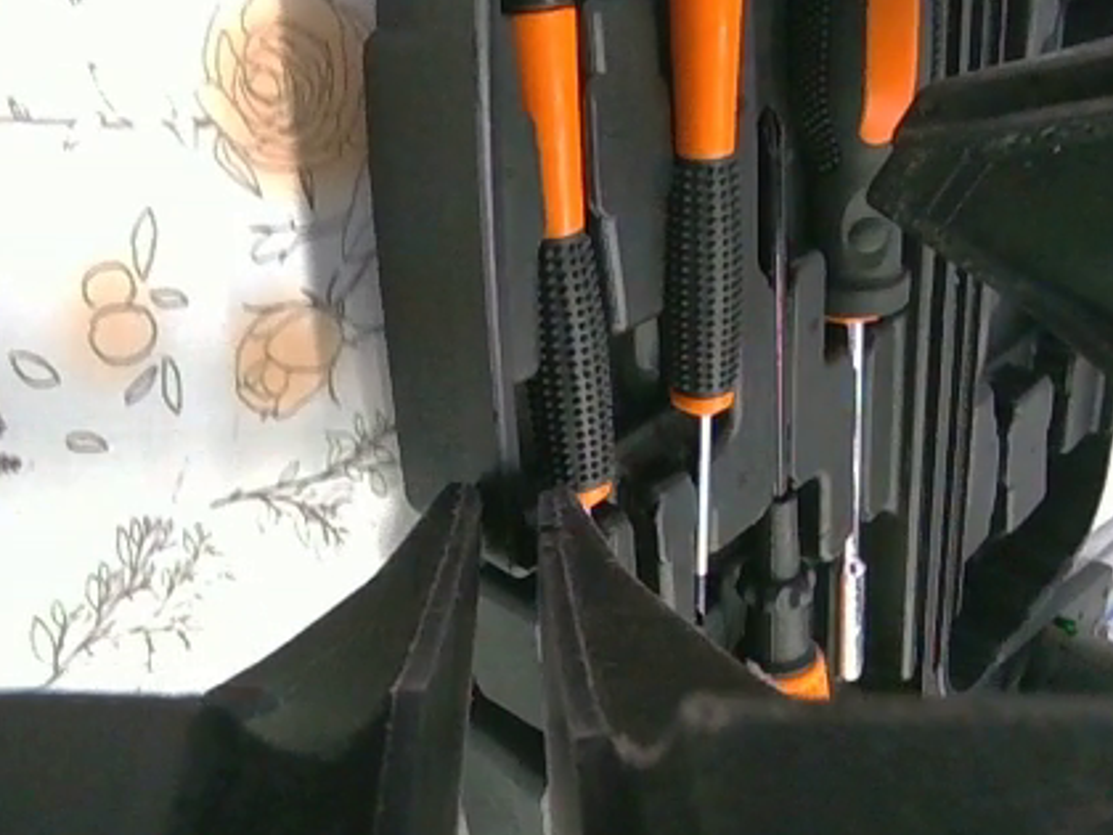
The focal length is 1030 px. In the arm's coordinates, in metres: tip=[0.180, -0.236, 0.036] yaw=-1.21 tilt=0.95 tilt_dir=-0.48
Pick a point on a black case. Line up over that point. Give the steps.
Black case: pixel (989, 420)
Spot straight below the gripper: (376, 456)
Error right in the image: about 0.179 m
Error up in the image: about -0.031 m (measured in the arm's xy plane; from this camera angle, the point appears above the landing spot)
Image right, in the arm's axes = (cos(yaw), sin(yaw)) = (cos(-1.21), sin(-1.21)) = (0.353, -0.936)
Image up, in the arm's axes = (-sin(yaw), cos(yaw)) = (0.936, 0.353)
Move = error right * image right + error up * image up = 0.179 * (0.353, -0.936) + (-0.031) * (0.936, 0.353) = (0.034, -0.178) m
Target = tip + move = (0.180, -0.236) + (0.034, -0.178) = (0.214, -0.414) m
Distance to move = sqrt(0.034^2 + (-0.178)^2) = 0.181 m
Lined up before moving (within 0.02 m)? 0.181 >= 0.02, so no
